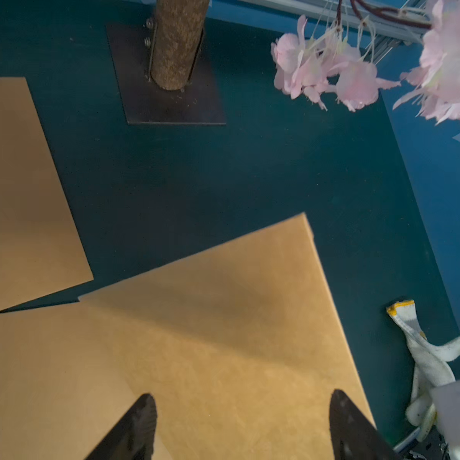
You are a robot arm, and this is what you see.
Prompt: How big is the sideways gap from the hand to the tree trunk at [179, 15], and which way?
Options: 6.6 cm left | 6.6 cm right
Response: 6.6 cm left

Prompt: How big is the sideways gap from the hand to the dark base plate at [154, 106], and which way?
Options: 12.1 cm left | 12.1 cm right
Response: 12.1 cm left

Prompt: Tell me whether the hand should shift up or down, as the wrist camera sees it, to point at the dark base plate.
Options: down | up
Response: up

Prompt: Say the depth of the tree trunk.
Options: 38.3 cm | 27.0 cm | 13.4 cm | 19.0 cm
Response: 27.0 cm

Prompt: Along the gripper's own up/down axis, how far is the tree trunk from the gripper's pointing line?
Options: 17.2 cm up | 17.2 cm down
Response: 17.2 cm up

Prompt: How far ahead of the fingertips is the dark base plate, measured along the gripper's pointing direction?
Options: 16.1 cm | 33.6 cm
Response: 33.6 cm

